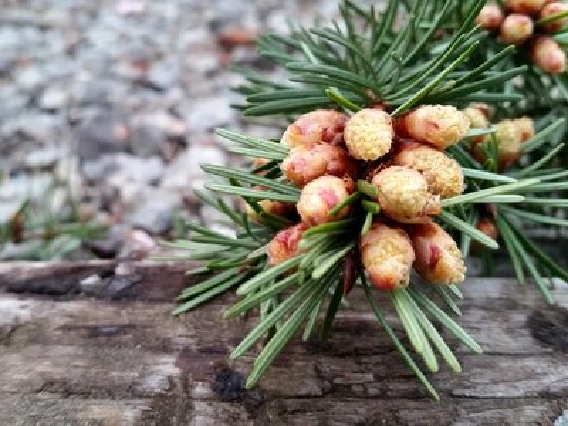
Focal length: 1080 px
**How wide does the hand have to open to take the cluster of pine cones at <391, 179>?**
1.1 inches

